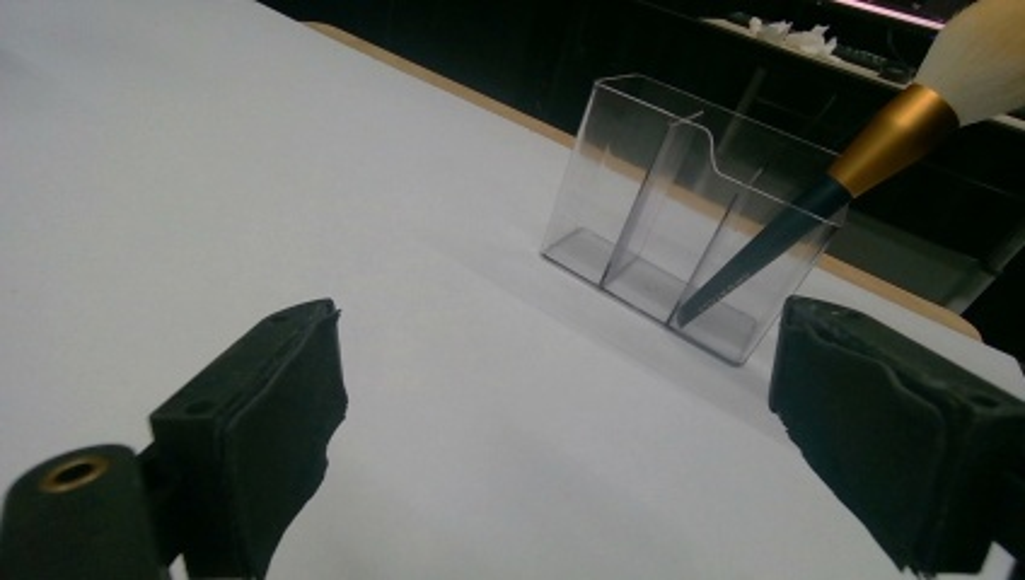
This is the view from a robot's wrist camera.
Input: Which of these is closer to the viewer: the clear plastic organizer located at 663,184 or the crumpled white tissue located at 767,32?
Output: The clear plastic organizer.
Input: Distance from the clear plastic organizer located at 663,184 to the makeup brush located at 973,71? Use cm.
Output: About 12.1 cm.
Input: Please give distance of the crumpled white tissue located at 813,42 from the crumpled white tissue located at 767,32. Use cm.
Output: About 10.0 cm.
